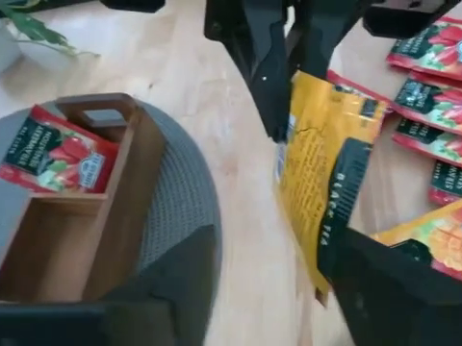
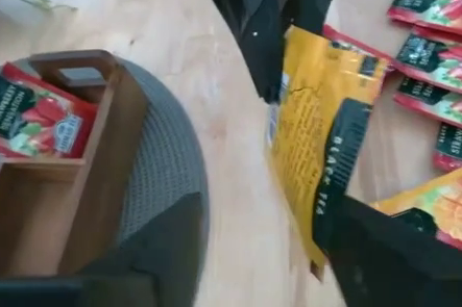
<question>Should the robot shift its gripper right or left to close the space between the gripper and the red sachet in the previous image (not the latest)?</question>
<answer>left</answer>
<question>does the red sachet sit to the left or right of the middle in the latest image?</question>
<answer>left</answer>
